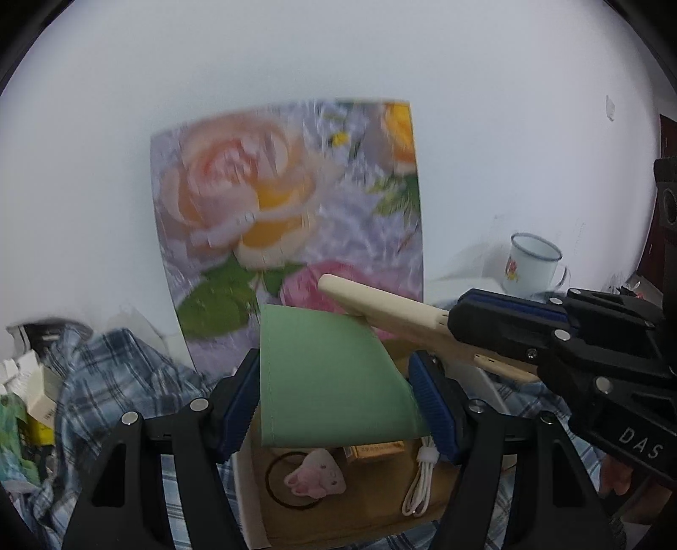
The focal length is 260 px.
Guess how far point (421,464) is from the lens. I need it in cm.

17.6 cm or so.

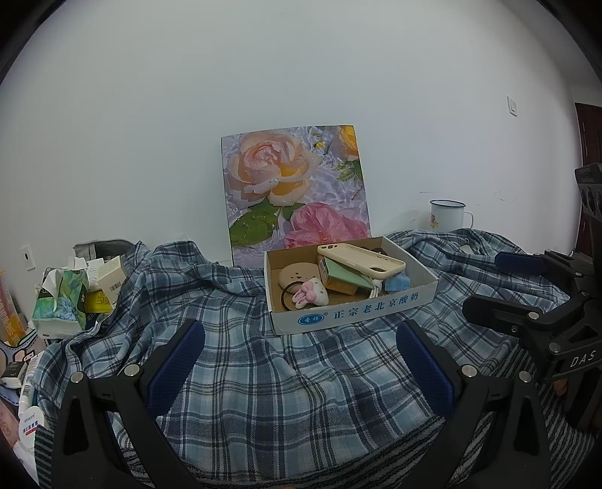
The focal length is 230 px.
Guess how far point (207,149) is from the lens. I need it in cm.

45.9 cm or so.

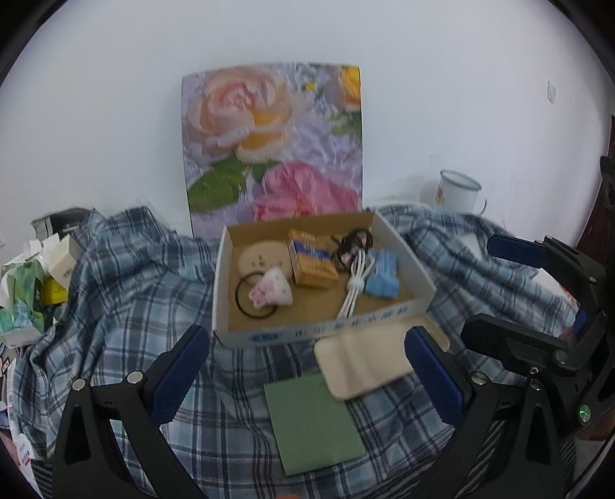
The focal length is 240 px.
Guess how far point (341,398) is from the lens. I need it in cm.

19.0 cm or so.

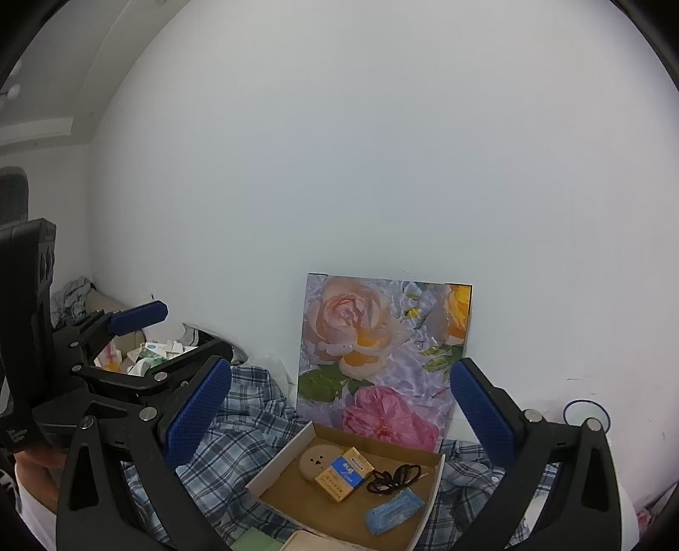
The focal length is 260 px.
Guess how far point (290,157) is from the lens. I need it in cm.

49.2 cm or so.

